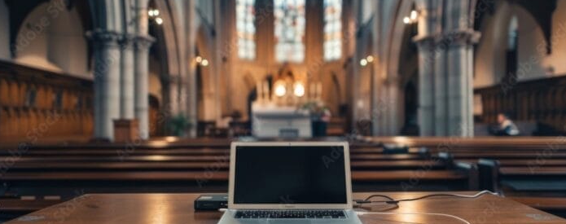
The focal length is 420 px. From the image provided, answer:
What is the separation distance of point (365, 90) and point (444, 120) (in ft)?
36.3

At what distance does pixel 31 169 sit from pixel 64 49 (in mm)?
15454

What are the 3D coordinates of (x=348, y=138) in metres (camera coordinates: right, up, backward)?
(1.94, -0.80, -12.39)

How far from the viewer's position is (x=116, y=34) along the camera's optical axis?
11.6m

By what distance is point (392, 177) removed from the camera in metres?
3.84

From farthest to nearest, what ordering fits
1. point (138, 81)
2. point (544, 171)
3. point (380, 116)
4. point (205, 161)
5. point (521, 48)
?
point (380, 116)
point (521, 48)
point (138, 81)
point (205, 161)
point (544, 171)

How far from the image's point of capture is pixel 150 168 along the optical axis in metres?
4.58

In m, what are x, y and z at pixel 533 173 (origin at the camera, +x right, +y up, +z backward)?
(2.45, -0.61, -4.05)

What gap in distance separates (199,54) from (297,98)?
912 cm

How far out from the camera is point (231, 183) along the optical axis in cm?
203

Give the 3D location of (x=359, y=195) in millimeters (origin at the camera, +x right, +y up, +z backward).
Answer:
(473, -518, -2565)

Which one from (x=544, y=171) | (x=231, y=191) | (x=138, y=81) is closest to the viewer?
(x=231, y=191)

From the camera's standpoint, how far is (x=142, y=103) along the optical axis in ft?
45.3

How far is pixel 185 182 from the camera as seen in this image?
3893 millimetres

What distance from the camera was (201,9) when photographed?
22.4 meters

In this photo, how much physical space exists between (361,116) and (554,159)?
18.7 m

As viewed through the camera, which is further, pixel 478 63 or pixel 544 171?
pixel 478 63

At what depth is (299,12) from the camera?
32.4m

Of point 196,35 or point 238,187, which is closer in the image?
point 238,187

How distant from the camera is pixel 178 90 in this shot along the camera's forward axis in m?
19.0

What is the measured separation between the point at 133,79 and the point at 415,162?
419 inches

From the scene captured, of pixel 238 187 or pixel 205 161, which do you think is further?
pixel 205 161

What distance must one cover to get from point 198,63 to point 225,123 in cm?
418
